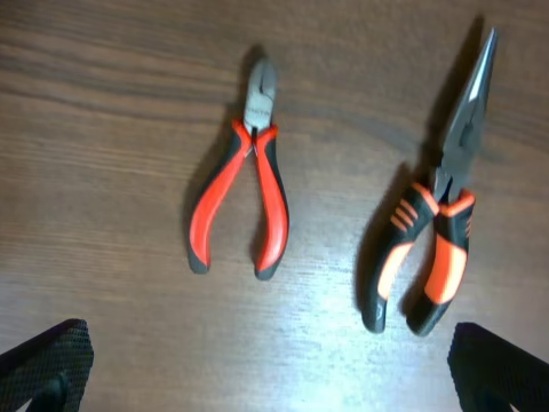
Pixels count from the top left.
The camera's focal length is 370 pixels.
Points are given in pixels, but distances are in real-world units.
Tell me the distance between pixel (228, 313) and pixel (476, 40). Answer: 19.4 cm
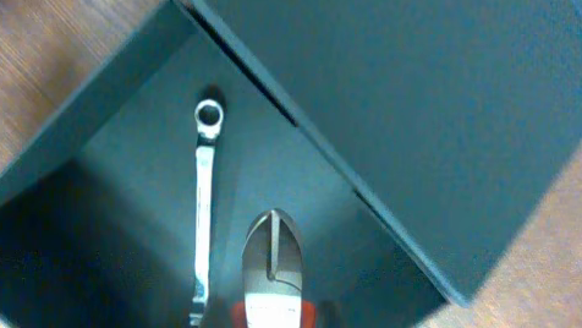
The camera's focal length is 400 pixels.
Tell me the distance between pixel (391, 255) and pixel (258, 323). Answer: 20.5 cm
